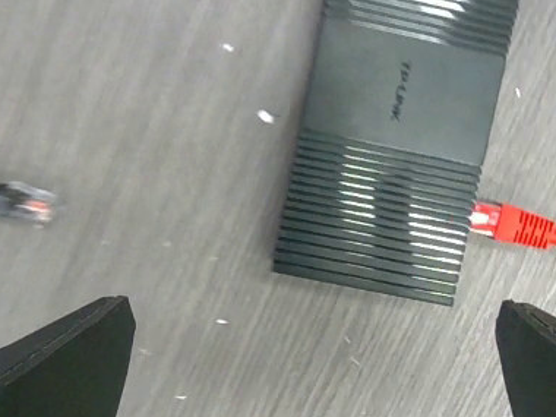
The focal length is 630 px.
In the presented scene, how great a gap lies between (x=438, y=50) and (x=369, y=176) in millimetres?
48

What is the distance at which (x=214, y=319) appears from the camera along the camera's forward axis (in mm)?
248

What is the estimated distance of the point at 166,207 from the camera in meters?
0.25

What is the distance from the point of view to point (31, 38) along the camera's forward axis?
0.24 meters

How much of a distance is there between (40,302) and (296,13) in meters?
0.15

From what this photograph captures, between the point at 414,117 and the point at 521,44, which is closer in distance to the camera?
the point at 414,117

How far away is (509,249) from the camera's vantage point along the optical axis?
0.795 ft

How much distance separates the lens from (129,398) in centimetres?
25.1

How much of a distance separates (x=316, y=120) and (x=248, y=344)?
0.09m

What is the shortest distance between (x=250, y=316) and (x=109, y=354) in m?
0.12

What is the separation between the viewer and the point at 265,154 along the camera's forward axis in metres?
0.24

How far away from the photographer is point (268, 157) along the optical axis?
0.24 metres

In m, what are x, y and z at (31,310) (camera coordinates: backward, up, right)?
(-0.250, -0.040, -0.095)

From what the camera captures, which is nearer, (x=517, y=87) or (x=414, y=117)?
(x=414, y=117)

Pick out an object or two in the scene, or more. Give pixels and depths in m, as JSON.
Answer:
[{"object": "switch", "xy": [400, 88], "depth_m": 0.215}, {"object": "red plug", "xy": [509, 224], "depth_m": 0.225}]

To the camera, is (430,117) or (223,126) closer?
(430,117)

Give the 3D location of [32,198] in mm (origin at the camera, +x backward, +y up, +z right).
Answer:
(-232, 3, -87)

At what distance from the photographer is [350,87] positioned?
21.5cm
